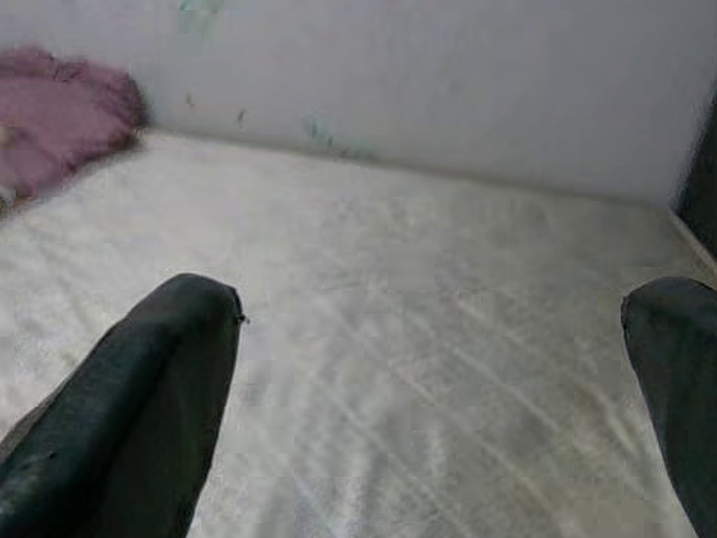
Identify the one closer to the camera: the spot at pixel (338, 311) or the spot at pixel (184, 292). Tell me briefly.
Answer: The spot at pixel (184, 292), it seems.
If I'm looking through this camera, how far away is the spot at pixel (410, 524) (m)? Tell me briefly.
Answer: Roughly 0.521 meters from the viewpoint.
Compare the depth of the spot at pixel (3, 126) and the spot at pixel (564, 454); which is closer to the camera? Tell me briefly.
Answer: That's the spot at pixel (564, 454).
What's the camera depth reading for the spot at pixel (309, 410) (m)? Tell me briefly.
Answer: Estimated at 0.635 meters.
